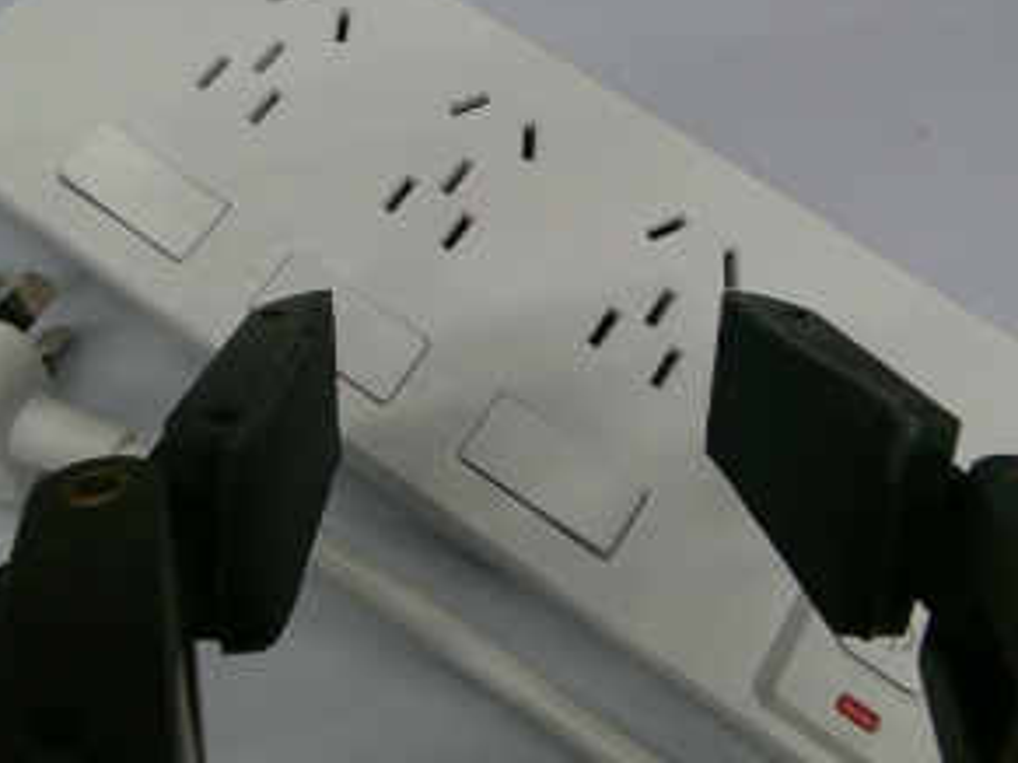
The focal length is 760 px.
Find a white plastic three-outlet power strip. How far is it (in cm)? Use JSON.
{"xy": [281, 141], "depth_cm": 14.0}
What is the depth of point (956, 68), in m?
0.184
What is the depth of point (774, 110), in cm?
17.7
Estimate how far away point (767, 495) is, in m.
0.090
